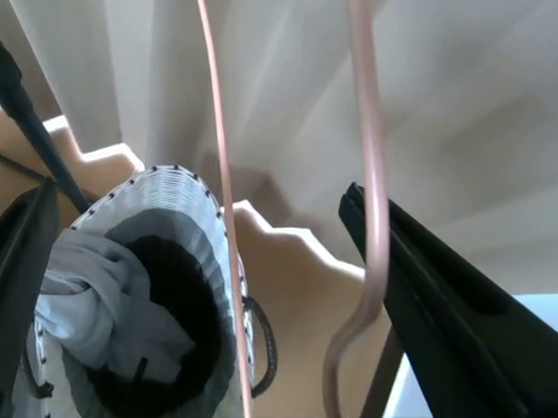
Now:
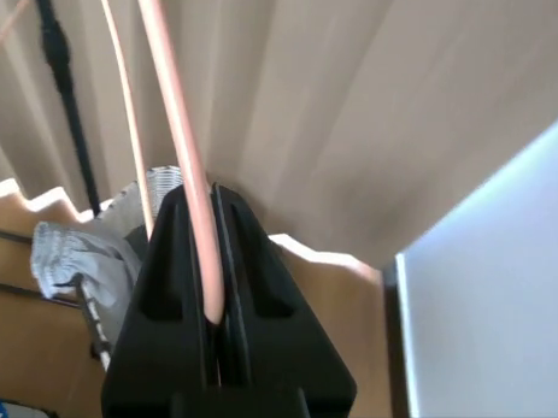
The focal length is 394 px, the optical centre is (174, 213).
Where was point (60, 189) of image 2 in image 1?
[64, 119]
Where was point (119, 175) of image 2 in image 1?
[131, 134]
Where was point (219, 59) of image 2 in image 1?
[278, 60]
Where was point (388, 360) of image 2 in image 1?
[367, 390]
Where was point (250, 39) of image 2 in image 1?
[329, 50]
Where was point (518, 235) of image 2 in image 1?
out of view
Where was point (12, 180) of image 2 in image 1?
hidden
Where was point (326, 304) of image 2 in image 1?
[324, 316]
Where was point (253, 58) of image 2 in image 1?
[326, 73]
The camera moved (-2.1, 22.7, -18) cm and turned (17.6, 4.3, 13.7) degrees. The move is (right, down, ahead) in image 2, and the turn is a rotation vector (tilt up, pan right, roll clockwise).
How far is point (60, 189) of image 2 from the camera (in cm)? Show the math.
Match in image 1: (64, 119)
Lens distortion: small
Corrected for the turn = (64, 119) rotated by (-17.6, -4.3, -13.7) degrees = (28, 272)
Parallax in y = 272 - 189 = 83 px
Pixels from centre = 272 - 213 = 59 px
Depth = (focal length * move down - pixels from centre * move ahead) / parallax = (394 * 22.7 - 59 * (-18)) / 83 = (8943.8 - (-1062)) / 83 = 10005.8 / 83 = 120.6 cm
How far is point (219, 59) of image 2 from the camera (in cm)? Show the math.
Match in image 1: (278, 60)
Lens distortion: small
Corrected for the turn = (278, 60) rotated by (-17.6, -4.3, -13.7) degrees = (219, 173)
Parallax in y = 173 - 59 = 114 px
Pixels from centre = 173 - 213 = -40 px
Depth = (focal length * move down - pixels from centre * move ahead) / parallax = (394 * 22.7 - (-40) * (-18)) / 114 = (8943.8 - 720) / 114 = 8223.8 / 114 = 72.1 cm
